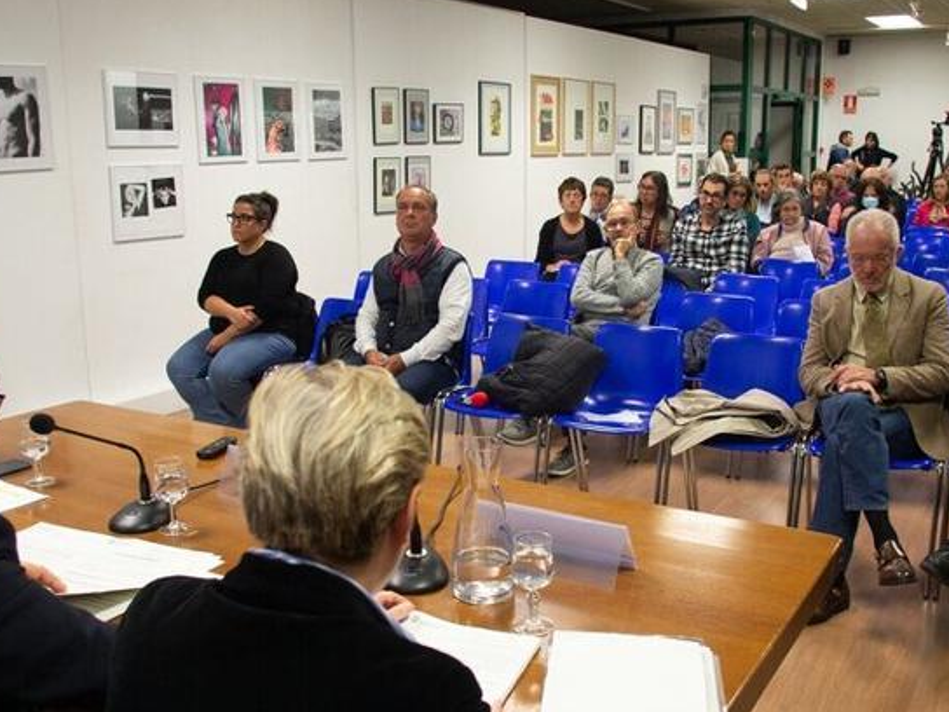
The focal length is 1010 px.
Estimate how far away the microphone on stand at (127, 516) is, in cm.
202.9
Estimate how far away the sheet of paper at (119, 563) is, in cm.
182.8
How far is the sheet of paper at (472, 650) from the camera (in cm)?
149.8
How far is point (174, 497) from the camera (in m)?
2.125
